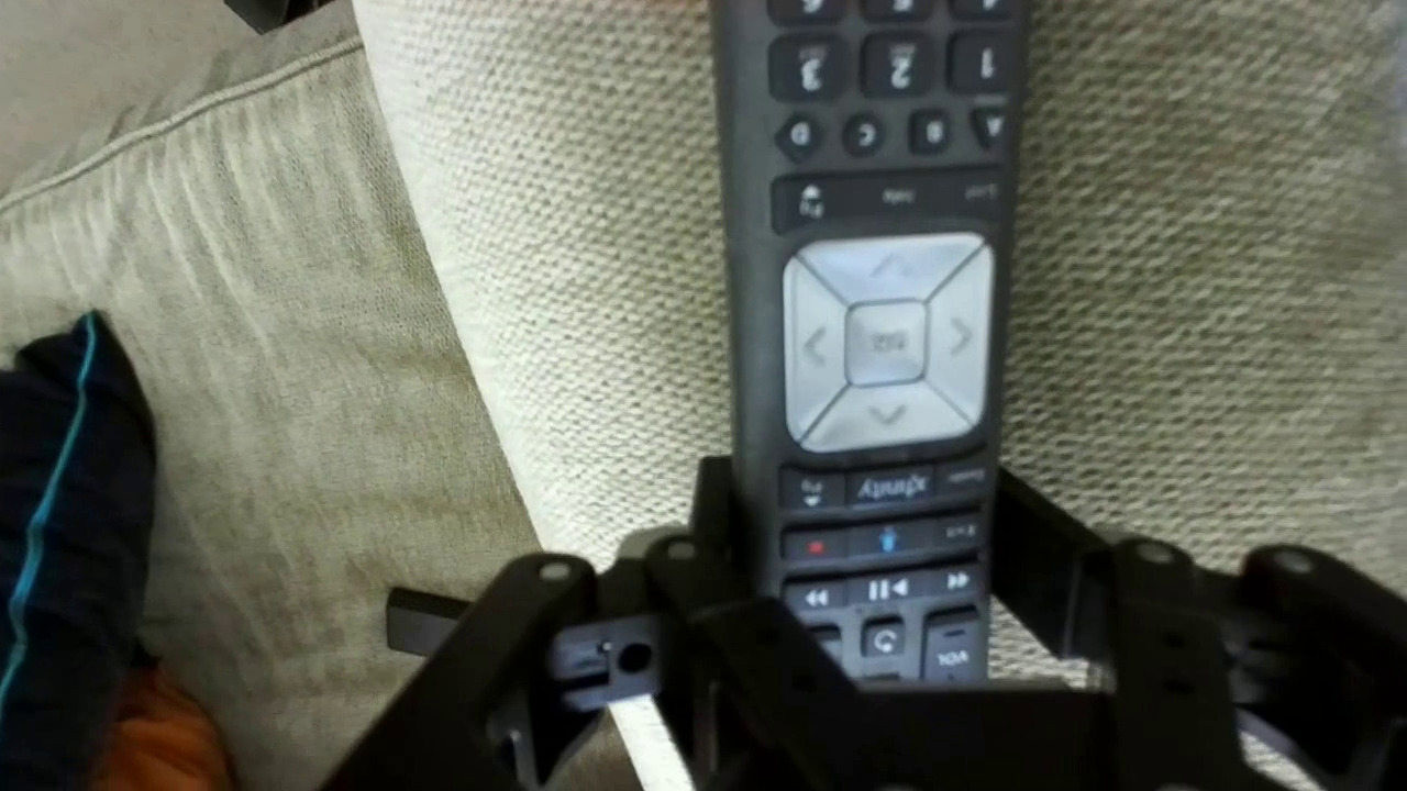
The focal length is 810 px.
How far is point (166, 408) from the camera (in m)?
0.588
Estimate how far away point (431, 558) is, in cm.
57.3
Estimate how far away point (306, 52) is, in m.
0.488
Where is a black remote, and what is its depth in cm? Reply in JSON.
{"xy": [872, 86], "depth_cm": 11.5}
